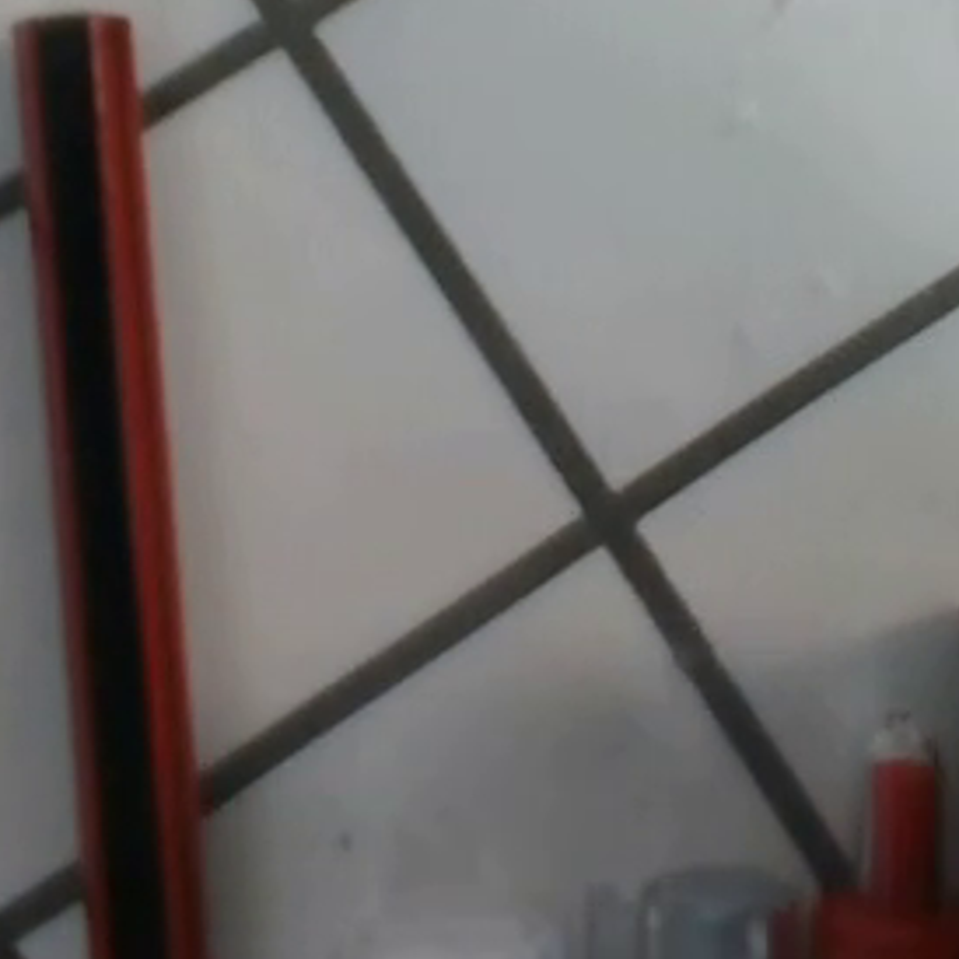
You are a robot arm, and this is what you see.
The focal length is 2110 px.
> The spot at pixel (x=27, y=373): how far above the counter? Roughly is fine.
0 cm.
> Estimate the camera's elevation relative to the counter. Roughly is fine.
14 cm.
